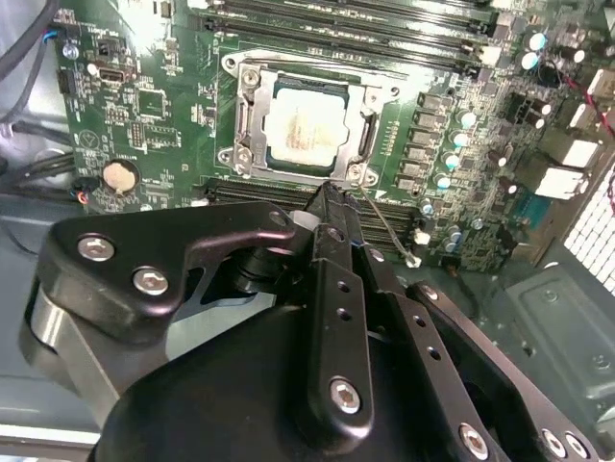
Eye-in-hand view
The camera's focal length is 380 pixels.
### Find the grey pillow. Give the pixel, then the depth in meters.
I can't tell, because I don't see any grey pillow.

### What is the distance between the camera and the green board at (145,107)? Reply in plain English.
Seen from the camera, the green board at (145,107) lies at a depth of 0.224 metres.

